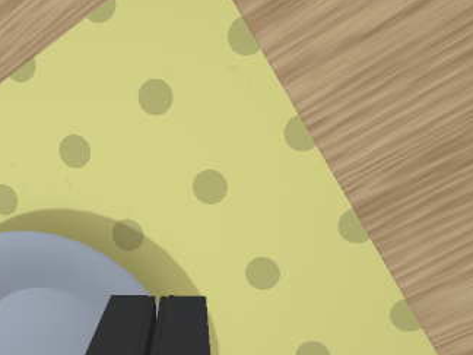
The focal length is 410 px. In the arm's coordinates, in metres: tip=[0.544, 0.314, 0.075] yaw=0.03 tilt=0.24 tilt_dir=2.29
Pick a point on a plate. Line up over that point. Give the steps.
Plate: at (9, 341)
Spot straight below the gripper: (225, 199)
Gap right in the picture ≈ -0.136 m
Gap up in the picture ≈ -0.097 m
Picture right, in the arm's axes = (cos(yaw), sin(yaw)) = (cos(0.03), sin(0.03)) = (1.000, 0.030)
Picture up, in the arm's axes = (-sin(yaw), cos(yaw)) = (-0.030, 1.000)
Move = gap right × picture right + gap up × picture up = -0.136 × (1.000, 0.030) + (-0.097) × (-0.030, 1.000) = (-0.133, -0.101) m
New position = tip + move = (0.544, 0.314) + (-0.133, -0.101) = (0.411, 0.213) m
Distance to move = √((-0.133)² + (-0.101)²) = 0.167 m
Lined up already (within 0.02 m)? 0.167 ≥ 0.02, so no
